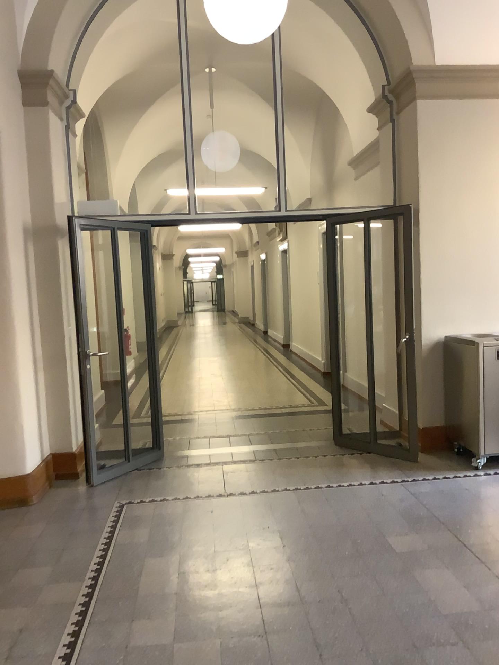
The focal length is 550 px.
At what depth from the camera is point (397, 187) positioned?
4.88m

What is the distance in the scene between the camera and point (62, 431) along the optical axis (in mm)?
4625

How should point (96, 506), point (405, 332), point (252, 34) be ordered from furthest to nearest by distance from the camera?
point (405, 332)
point (96, 506)
point (252, 34)

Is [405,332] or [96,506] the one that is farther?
[405,332]

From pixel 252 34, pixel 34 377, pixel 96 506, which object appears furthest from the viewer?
pixel 34 377

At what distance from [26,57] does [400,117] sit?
10.1 ft

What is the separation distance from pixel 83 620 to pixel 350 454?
9.00 ft

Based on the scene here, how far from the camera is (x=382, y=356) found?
15.6ft

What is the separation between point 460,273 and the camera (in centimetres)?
480

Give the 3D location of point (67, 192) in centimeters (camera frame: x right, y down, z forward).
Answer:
(-150, -110, 459)

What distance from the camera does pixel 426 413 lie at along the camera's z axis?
4766 millimetres

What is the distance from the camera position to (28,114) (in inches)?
165

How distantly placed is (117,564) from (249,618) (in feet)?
3.01

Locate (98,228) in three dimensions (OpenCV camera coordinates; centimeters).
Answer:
(-121, -78, 448)

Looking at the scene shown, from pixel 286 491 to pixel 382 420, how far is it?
124cm

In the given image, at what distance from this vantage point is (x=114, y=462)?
15.3 feet

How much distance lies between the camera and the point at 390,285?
463cm

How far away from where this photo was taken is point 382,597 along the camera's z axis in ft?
8.61

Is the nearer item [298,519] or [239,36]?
[239,36]

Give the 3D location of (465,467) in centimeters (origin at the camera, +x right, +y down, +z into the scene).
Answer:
(172, 113, 441)

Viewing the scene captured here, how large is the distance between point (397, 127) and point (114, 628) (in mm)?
4349

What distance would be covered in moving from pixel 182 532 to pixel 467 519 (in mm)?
1765

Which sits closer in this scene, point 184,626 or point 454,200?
point 184,626
